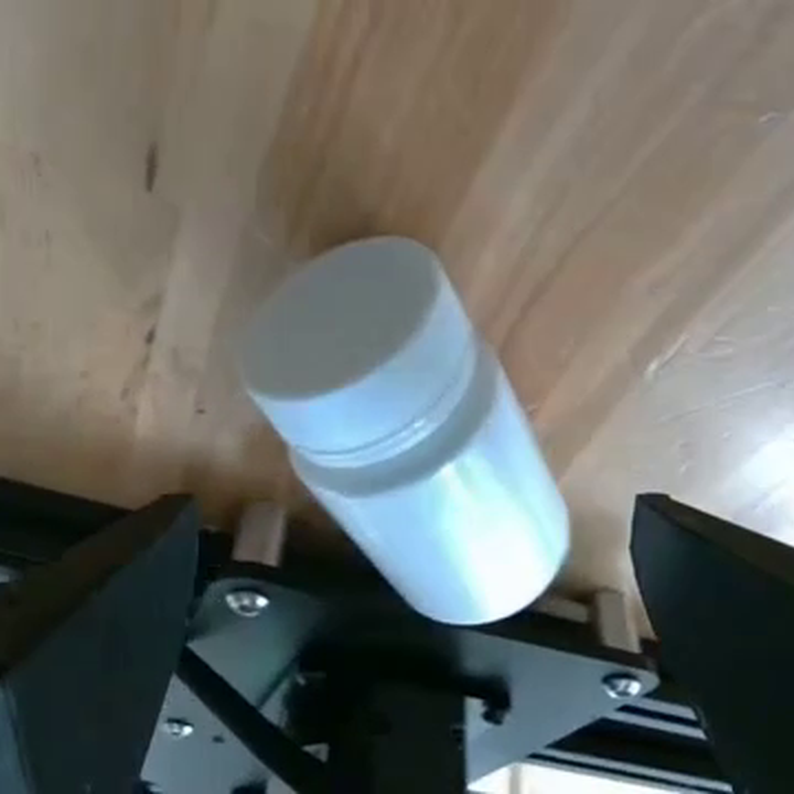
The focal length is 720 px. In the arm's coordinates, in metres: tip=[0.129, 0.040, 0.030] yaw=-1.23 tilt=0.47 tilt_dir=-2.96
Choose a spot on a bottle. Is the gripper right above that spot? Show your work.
Bottle: at (398, 431)
Where the gripper would land: (428, 486)
Offset right in the image ≈ -0.006 m
Offset up in the image ≈ 0.011 m
Image right, in the arm's axes = (cos(yaw), sin(yaw)) = (cos(-1.23), sin(-1.23)) = (0.334, -0.942)
Image up, in the arm's axes = (-sin(yaw), cos(yaw)) = (0.942, 0.334)
Move = offset right * image right + offset up * image up = -0.006 * (0.334, -0.942) + 0.011 * (0.942, 0.334) = (0.008, 0.009) m
Target = tip + move = (0.129, 0.040) + (0.008, 0.009) = (0.137, 0.049) m
Length of the move = sqrt(0.008^2 + 0.009^2) = 0.012 m
Lined up (within 0.02 m)? 0.012 < 0.02, so yes
